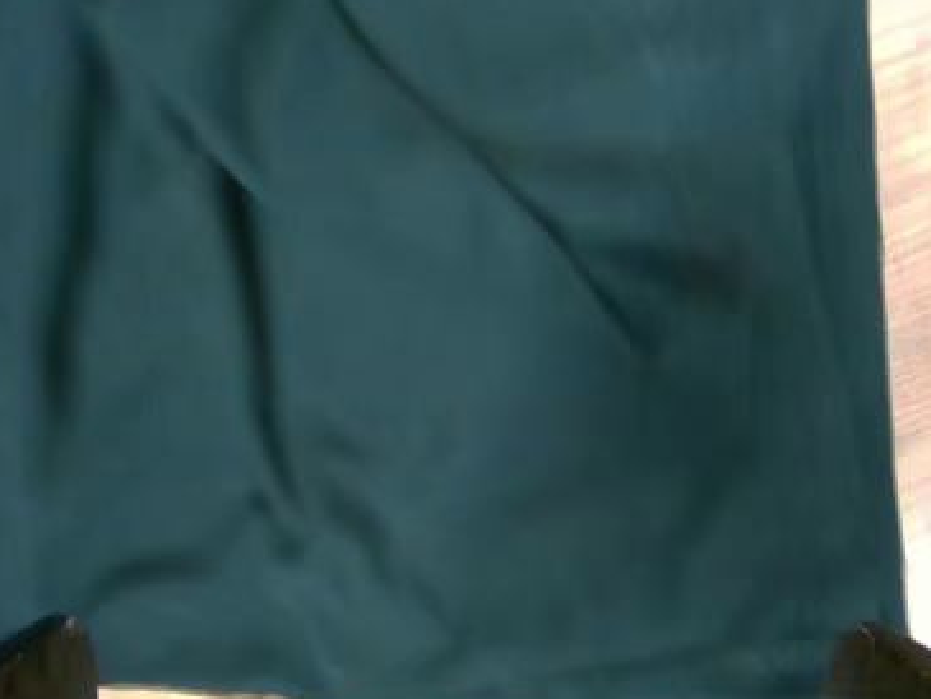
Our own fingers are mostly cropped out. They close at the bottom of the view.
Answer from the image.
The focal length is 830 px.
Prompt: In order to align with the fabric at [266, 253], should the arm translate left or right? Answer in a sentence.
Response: Compared with the jaws, the fabric at [266, 253] is off to the left.

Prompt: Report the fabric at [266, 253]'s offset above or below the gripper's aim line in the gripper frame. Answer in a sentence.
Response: The up/down move of the end effector in its own frame that lines it up with the fabric at [266, 253] is 2.6 centimeters down.

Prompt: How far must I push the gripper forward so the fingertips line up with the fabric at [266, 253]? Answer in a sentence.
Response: Moving straight along its axis, the tool tip reaches the level of the fabric at [266, 253] after 24.3 centimeters.

